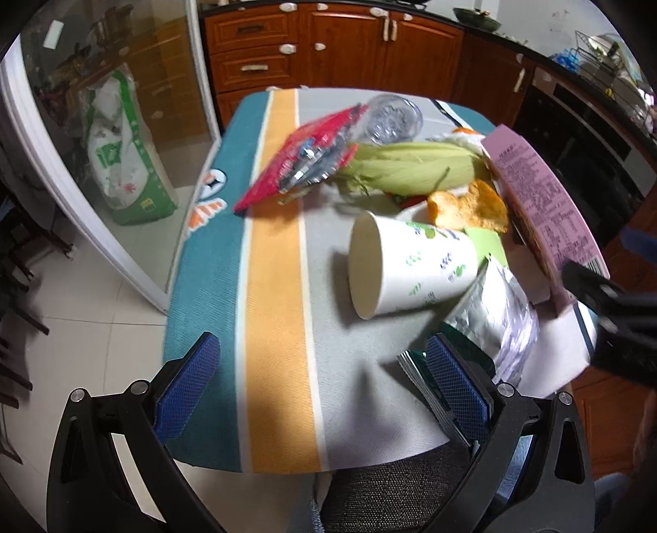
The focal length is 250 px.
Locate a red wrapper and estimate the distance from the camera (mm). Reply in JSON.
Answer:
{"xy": [304, 158], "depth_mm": 191}

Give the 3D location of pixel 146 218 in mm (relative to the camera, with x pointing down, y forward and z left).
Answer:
(-188, 813, 688)

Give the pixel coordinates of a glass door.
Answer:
(111,123)

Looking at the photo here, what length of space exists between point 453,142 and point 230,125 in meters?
0.338

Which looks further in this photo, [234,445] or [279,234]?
[279,234]

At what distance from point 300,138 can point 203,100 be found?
1.070 metres

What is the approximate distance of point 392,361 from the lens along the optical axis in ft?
0.553

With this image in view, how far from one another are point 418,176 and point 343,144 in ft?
0.237

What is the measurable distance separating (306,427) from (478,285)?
152 millimetres

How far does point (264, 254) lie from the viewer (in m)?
0.216

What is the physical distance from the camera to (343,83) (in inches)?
39.43

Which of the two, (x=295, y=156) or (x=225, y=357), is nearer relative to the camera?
(x=225, y=357)

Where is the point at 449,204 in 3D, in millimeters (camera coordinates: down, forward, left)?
(-55, 200, -115)

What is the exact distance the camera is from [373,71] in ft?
3.085

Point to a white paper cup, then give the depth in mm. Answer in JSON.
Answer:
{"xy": [407, 269], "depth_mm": 140}

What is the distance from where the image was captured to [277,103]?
1.316ft

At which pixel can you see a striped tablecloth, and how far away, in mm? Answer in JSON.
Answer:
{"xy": [279, 312], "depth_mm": 189}

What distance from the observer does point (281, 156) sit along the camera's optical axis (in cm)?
24.0

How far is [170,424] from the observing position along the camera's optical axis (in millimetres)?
59

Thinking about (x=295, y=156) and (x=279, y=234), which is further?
(x=279, y=234)

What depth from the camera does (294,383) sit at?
0.160m
